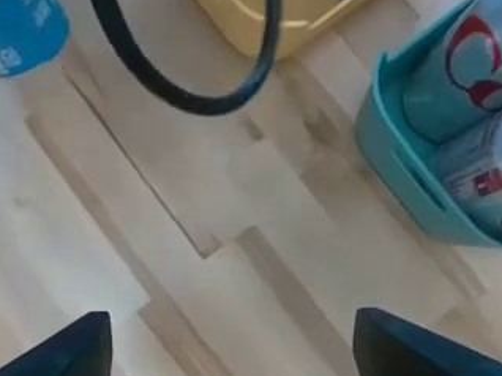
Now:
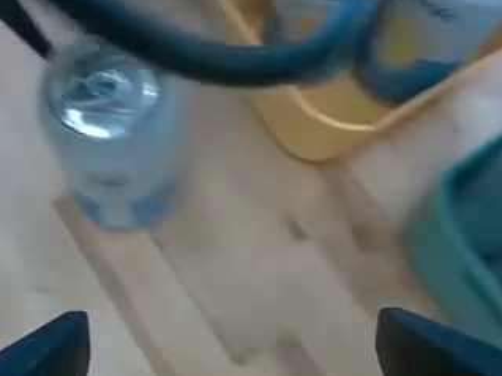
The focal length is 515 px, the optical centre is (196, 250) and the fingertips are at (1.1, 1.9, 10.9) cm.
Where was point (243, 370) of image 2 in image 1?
[209, 262]
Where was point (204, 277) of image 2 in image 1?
[169, 180]
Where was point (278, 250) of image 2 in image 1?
[238, 151]
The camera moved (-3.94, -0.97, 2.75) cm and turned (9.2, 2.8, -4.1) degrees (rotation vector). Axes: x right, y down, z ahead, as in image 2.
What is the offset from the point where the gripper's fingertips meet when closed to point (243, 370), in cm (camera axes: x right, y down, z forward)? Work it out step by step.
In image 1: (209, 262)
Lens distortion: small
With the camera's turn undone = (209, 262) rotated by (-9.2, -2.8, 4.1) degrees = (180, 346)
Parallax in x = 180 - 243 = -63 px
Pixels from centre = 180 - 196 = -16 px
Depth = (focal length * move right - pixels from centre * move ahead) / parallax = (515 * (-3.94) - (-16) * 2.75) / (-63) = (-2029.1 - (-44)) / (-63) = -1985.1 / (-63) = 31.5 cm
Right of the camera = (x - centre x) * depth / focal length = (243 - 196) * 31.5 / 515 = 2.9 cm
Down from the camera = (y - centre y) * depth / focal length = (370 - 250) * 31.5 / 515 = 7.3 cm
Offset = (right, down, depth) - fingertips = (2.9, 7.3, 31.5) - (1.1, 1.9, 10.9) = (1.8, 5.4, 20.6) cm
Is that point where the fingertips would close? no
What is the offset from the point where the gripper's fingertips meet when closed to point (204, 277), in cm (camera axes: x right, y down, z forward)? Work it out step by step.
In image 1: (169, 180)
Lens distortion: small
With the camera's turn undone = (169, 180) rotated by (-9.2, -2.8, 4.1) degrees = (146, 260)
Parallax in x = 146 - 204 = -58 px
Pixels from centre = 146 - 196 = -50 px
Depth = (focal length * move right - pixels from centre * move ahead) / parallax = (515 * (-3.94) - (-50) * 2.75) / (-58) = (-2029.1 - (-137.5)) / (-58) = -1891.6 / (-58) = 32.6 cm
Right of the camera = (x - centre x) * depth / focal length = (204 - 196) * 32.6 / 515 = 0.5 cm
Down from the camera = (y - centre y) * depth / focal length = (277 - 250) * 32.6 / 515 = 1.7 cm
Offset = (right, down, depth) - fingertips = (0.5, 1.7, 32.6) - (1.1, 1.9, 10.9) = (-0.6, -0.2, 21.7) cm
Is that point where the fingertips would close? no
